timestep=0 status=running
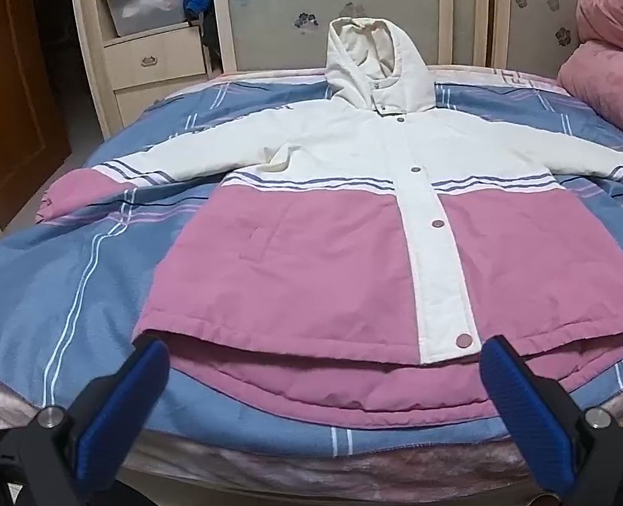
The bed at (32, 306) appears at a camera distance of 14.7 inches.
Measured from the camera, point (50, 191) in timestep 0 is 21.6 inches away.
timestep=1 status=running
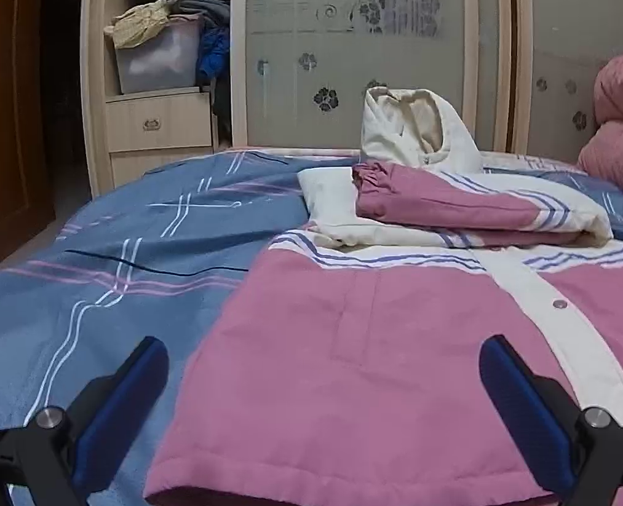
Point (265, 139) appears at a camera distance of 47.7 inches.
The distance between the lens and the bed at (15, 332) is 10.3 inches.
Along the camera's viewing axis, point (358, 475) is 6.0 inches out.
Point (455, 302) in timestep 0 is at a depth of 13.3 inches.
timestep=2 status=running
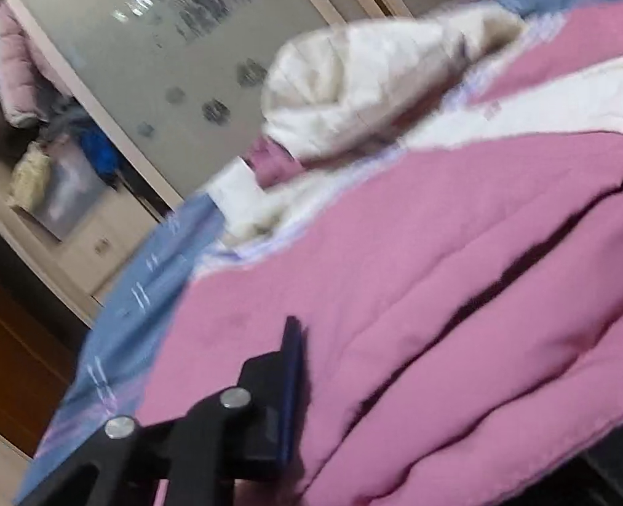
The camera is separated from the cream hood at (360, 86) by 14.0 inches.
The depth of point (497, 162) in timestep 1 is 40.3 inches.
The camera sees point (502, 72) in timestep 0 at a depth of 42.4 inches.
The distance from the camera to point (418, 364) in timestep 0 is 12.2 inches.
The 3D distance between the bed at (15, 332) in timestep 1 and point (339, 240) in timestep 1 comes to 14.4 inches.
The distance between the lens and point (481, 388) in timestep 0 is 11.8 inches.
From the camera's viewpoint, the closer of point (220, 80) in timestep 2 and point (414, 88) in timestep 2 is point (414, 88) in timestep 2.
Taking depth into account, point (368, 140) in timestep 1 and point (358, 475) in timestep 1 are 26.7 inches apart.
